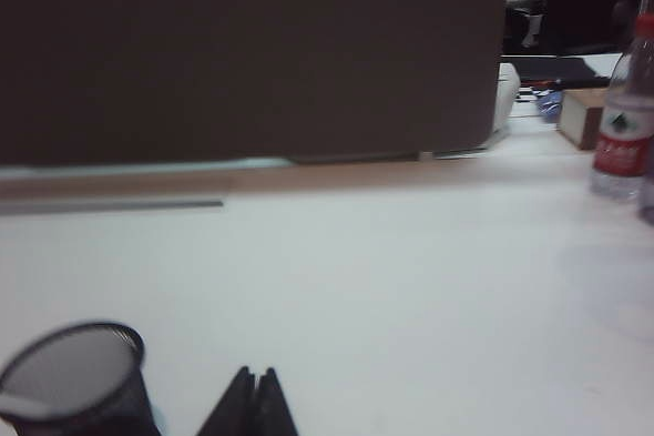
How far apart sideways are the gripper tips and the holder near <78, 383>, and in what direction? Tell me briefly. Answer: From here, 14.6 cm left.
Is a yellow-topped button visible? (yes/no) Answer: No.
